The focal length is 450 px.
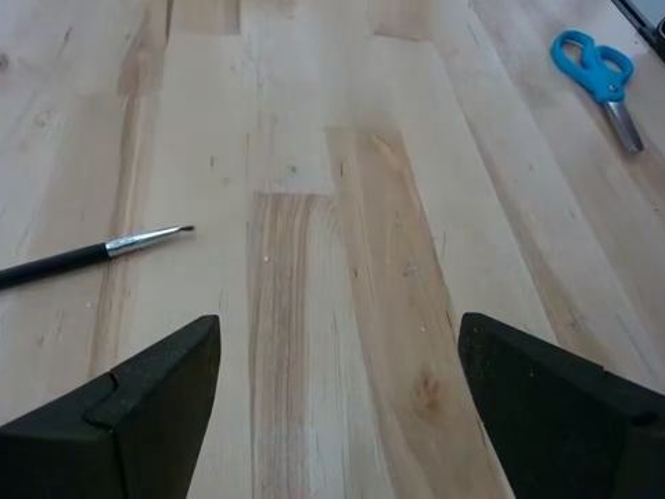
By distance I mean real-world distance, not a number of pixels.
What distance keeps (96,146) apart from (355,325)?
14.5 centimetres

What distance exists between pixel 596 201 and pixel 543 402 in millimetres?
207

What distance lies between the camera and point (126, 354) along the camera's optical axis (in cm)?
15.3

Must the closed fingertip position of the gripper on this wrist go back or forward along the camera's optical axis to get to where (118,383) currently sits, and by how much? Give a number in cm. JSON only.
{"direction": "back", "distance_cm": 4.2}

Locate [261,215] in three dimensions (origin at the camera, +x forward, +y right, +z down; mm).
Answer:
(199, -32, -15)

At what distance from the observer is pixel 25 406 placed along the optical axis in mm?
137

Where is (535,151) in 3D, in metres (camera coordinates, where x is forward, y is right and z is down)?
(0.262, 0.114, -0.055)

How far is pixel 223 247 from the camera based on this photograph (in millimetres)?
186

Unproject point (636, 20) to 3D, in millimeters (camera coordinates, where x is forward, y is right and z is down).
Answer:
(380, 245, -186)

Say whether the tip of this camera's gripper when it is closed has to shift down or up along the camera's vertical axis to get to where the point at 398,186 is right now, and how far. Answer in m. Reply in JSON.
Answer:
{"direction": "up", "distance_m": 0.051}

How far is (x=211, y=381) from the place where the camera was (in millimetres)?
95

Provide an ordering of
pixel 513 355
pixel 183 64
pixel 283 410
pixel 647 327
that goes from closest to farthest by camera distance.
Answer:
pixel 513 355 < pixel 283 410 < pixel 647 327 < pixel 183 64

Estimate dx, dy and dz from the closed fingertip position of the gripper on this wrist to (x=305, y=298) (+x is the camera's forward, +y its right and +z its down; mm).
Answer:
(71, -13, 0)

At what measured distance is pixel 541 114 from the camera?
0.285 m

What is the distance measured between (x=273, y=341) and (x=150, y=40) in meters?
0.196

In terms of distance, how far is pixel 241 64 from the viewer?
0.257 meters

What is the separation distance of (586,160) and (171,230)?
0.764 feet

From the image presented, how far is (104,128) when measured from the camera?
20.9 cm

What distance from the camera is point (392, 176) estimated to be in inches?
8.99

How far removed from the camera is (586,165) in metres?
0.264

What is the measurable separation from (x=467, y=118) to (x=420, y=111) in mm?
29

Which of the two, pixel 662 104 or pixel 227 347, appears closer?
pixel 227 347

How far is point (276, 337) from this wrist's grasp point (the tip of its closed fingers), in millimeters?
65

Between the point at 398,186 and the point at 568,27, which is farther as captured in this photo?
the point at 568,27

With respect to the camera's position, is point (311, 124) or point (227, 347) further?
point (311, 124)

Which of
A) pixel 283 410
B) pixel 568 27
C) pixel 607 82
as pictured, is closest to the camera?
pixel 283 410

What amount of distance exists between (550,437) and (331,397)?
0.310ft
